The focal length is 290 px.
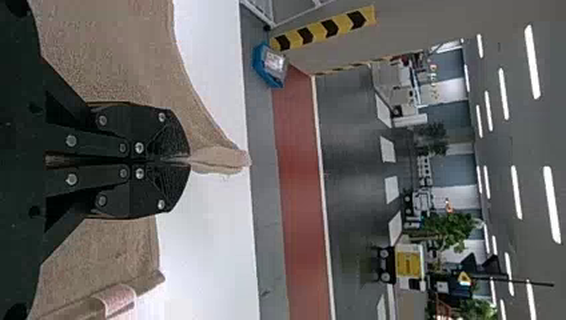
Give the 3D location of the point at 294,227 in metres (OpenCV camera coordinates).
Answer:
(0.058, 0.566, 2.394)

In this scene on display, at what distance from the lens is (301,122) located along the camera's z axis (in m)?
2.73

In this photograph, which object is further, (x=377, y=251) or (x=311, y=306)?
(x=377, y=251)

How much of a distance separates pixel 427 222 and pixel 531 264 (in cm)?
244.9

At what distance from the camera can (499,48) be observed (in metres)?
6.86

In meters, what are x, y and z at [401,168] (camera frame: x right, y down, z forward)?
(3.415, 0.297, 8.680)

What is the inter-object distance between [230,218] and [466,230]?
9.10m

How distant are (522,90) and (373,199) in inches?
149.36

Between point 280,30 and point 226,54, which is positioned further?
point 280,30

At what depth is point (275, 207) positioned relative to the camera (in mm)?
2160

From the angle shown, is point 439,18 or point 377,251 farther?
point 377,251

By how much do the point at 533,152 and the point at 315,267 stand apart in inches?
205.78

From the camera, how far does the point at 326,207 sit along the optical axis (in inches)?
120.70

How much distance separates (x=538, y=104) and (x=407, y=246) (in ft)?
10.79

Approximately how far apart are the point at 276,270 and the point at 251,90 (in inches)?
51.08

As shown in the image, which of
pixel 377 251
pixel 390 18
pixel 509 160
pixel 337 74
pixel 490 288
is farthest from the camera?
pixel 490 288

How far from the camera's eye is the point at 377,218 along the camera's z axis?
204.84 inches

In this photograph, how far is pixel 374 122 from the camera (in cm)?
587.7

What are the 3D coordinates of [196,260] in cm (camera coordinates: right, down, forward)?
(-11.1, 12.5, 35.3)

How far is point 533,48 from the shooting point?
4841mm

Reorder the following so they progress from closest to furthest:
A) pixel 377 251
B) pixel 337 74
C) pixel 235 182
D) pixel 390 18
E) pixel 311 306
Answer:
pixel 235 182, pixel 390 18, pixel 311 306, pixel 337 74, pixel 377 251

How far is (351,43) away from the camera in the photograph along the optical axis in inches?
87.21

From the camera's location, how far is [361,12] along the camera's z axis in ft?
6.24
